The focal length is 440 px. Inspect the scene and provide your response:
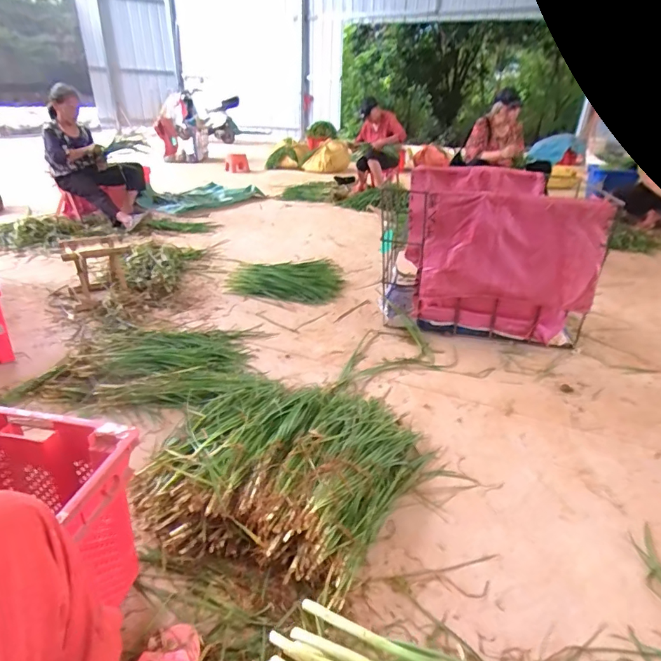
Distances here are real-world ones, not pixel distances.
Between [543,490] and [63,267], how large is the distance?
103.23 inches

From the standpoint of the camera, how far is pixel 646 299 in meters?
2.180

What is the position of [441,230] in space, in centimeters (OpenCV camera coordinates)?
(39.2, -35.4, 154.2)

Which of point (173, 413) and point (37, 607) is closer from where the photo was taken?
point (37, 607)

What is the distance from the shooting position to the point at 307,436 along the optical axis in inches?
41.90

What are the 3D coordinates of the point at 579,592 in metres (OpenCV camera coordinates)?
(0.476, 0.499, 0.832)

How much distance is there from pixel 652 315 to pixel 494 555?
168.4 cm

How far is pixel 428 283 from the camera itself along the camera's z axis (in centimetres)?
163.4

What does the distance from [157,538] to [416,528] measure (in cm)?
55.4

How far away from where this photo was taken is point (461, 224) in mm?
1520

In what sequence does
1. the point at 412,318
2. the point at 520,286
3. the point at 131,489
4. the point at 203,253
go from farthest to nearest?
the point at 203,253
the point at 412,318
the point at 520,286
the point at 131,489

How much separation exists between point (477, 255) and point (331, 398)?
0.756 metres

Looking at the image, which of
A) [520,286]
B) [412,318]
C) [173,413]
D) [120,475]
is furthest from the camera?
[412,318]

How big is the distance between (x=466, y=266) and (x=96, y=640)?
1.457 m

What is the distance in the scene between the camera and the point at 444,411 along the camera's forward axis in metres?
1.323

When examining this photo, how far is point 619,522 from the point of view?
97.4cm

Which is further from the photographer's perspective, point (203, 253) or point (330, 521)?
point (203, 253)

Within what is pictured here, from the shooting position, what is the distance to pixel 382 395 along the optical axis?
1.396 metres

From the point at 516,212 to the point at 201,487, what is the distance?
1287 millimetres

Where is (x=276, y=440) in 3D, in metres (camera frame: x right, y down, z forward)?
(-0.129, 0.262, 1.037)

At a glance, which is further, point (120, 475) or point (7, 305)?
point (7, 305)

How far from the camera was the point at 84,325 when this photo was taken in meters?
1.805

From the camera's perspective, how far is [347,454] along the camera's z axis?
0.995 meters
